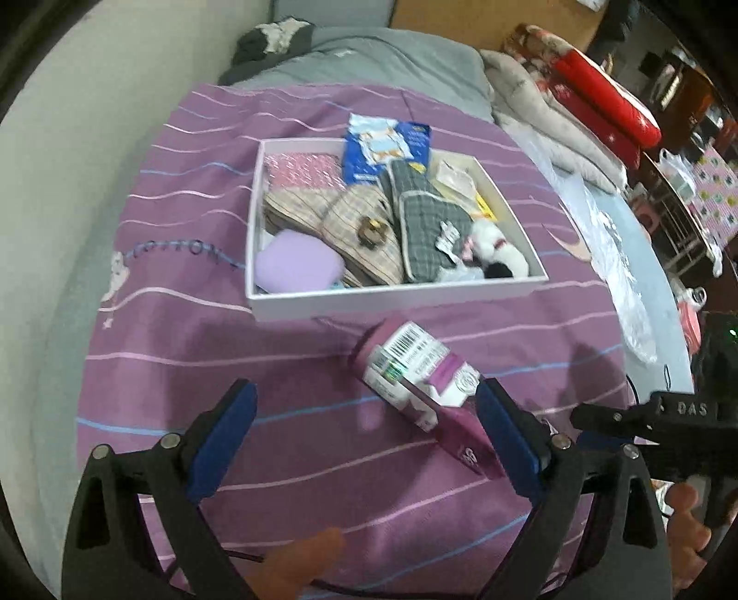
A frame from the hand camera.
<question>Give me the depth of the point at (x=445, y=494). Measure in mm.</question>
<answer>~156mm</answer>
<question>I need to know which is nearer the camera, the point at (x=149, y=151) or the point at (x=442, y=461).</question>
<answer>The point at (x=442, y=461)</answer>
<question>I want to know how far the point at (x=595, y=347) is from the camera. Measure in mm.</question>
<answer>~230mm</answer>
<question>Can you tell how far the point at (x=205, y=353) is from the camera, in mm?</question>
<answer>~164mm</answer>
